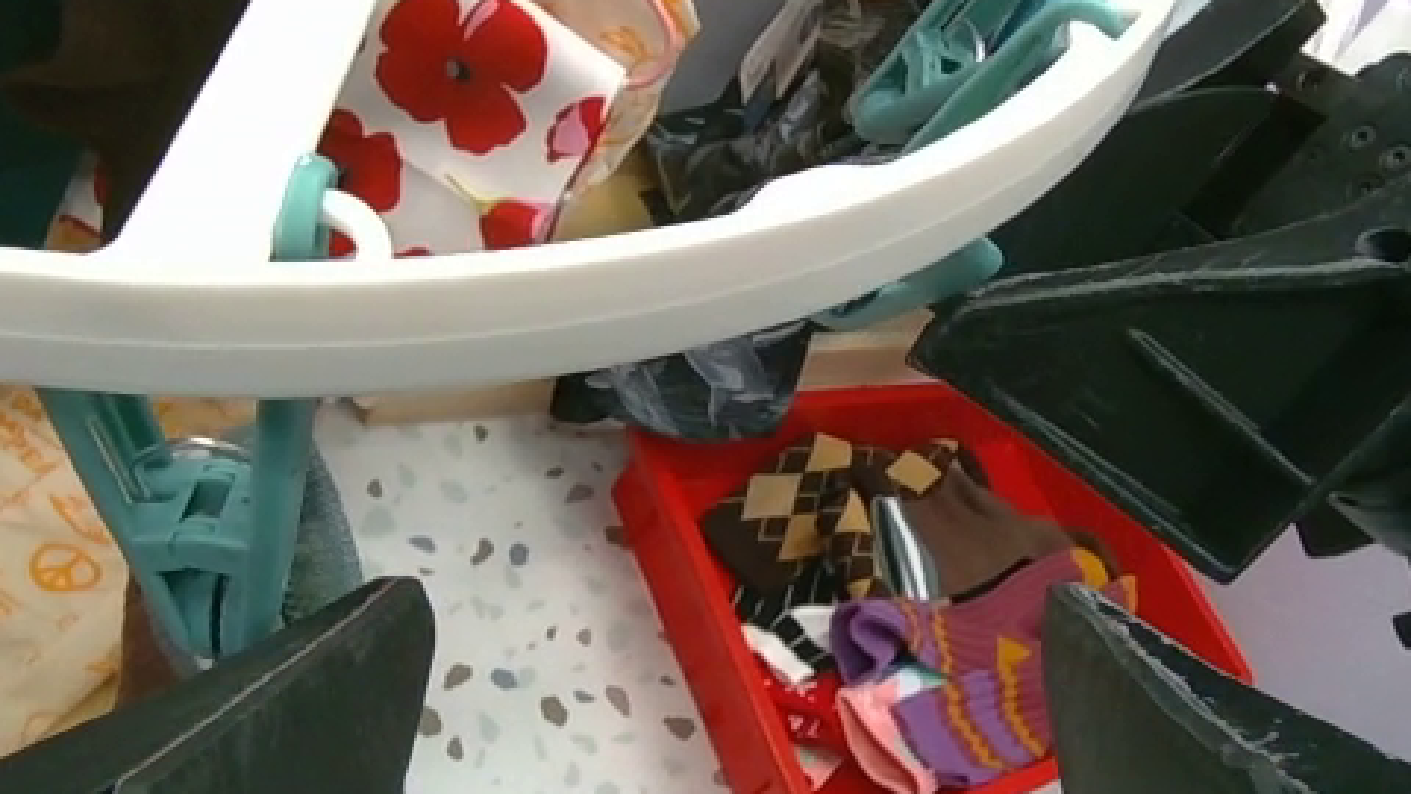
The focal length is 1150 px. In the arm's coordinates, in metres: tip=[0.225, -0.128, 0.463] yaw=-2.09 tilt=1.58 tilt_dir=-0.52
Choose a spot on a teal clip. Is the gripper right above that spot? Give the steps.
Teal clip: at (230, 533)
Where the gripper would land: below the picture
Error right in the picture ≈ -0.059 m
Error up in the picture ≈ 0.001 m
Picture right, in the arm's axes = (cos(yaw), sin(yaw)) = (cos(-2.09), sin(-2.09)) = (-0.496, -0.868)
Picture up, in the arm's axes = (-sin(yaw), cos(yaw)) = (0.868, -0.496)
Move = error right * picture right + error up * picture up = -0.059 * (-0.496, -0.868) + 0.001 * (0.868, -0.496) = (0.030, 0.051) m
Target = tip + move = (0.225, -0.128) + (0.030, 0.051) = (0.255, -0.077) m
Distance to move = sqrt(0.030^2 + 0.051^2) = 0.059 m
Lined up (within 0.02 m)? 0.059 >= 0.02, so no
